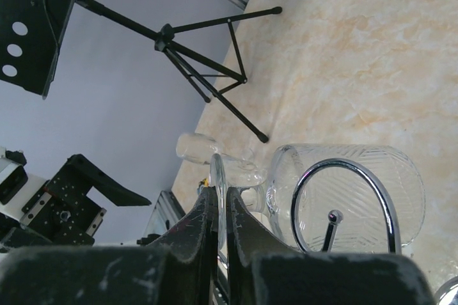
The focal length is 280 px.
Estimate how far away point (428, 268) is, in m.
0.355
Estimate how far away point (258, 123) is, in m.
0.699
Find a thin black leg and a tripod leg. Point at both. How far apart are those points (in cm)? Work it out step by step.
Thin black leg: pixel (277, 10), depth: about 72.1 cm
Tripod leg: pixel (170, 52), depth: about 60.9 cm
Difference across the image: about 29.8 cm
Depth difference = 72.1 - 60.9 = 11.2 cm
Total distance = sqrt(difference across the image^2 + depth difference^2) = sqrt(29.8^2 + 11.2^2) = 31.8 cm
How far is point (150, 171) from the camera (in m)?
1.000
